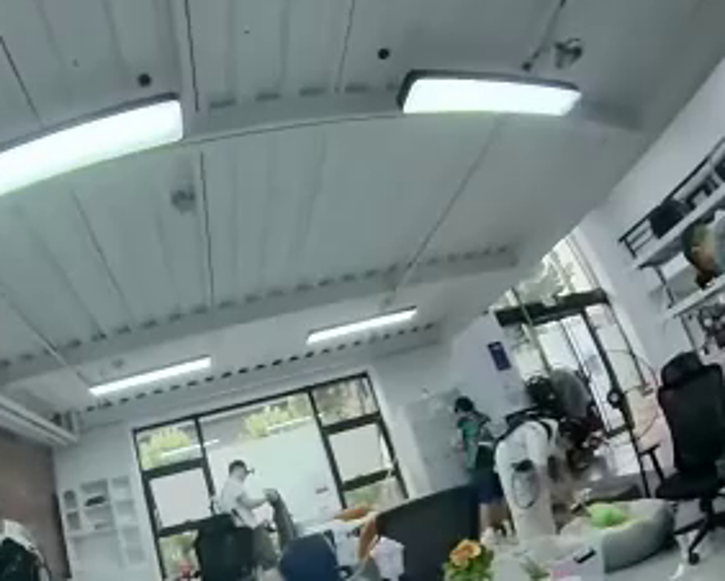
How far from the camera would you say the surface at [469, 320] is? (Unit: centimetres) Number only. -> 571.2
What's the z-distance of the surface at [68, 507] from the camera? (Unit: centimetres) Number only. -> 302.3
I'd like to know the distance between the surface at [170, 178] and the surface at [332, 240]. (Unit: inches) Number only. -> 59.6
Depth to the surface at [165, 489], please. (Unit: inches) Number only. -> 140.7
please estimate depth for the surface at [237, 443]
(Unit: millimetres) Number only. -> 4191
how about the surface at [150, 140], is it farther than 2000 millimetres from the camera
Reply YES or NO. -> NO
